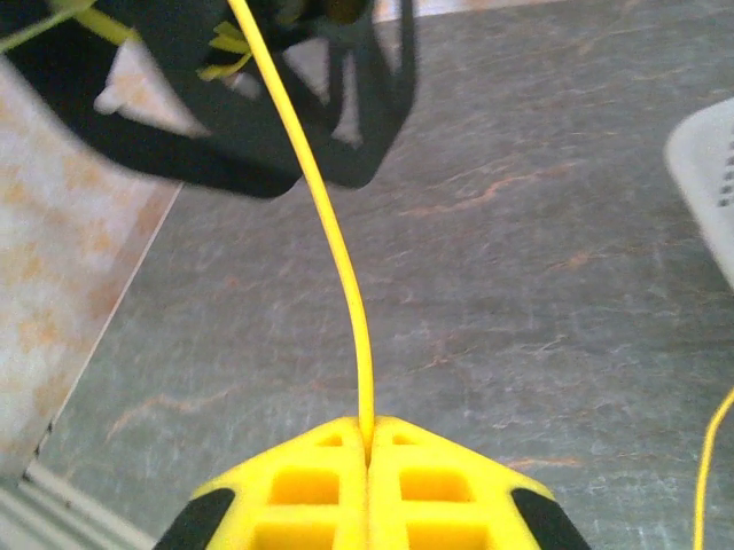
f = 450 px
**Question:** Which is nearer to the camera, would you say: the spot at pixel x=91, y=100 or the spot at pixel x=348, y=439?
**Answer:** the spot at pixel x=348, y=439

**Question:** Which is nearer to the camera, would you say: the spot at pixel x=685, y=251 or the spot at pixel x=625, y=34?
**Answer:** the spot at pixel x=685, y=251

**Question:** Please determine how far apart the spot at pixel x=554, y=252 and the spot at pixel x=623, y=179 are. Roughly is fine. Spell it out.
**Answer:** ten centimetres

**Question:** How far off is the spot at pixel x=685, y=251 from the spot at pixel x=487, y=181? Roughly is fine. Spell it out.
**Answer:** nineteen centimetres

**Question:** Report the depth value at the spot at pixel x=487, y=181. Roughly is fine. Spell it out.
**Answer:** forty-seven centimetres

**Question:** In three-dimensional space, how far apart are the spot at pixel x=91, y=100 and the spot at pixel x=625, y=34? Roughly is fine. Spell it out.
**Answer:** fifty-three centimetres

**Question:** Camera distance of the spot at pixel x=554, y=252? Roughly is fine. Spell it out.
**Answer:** forty-one centimetres

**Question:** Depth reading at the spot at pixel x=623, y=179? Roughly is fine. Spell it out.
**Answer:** forty-one centimetres

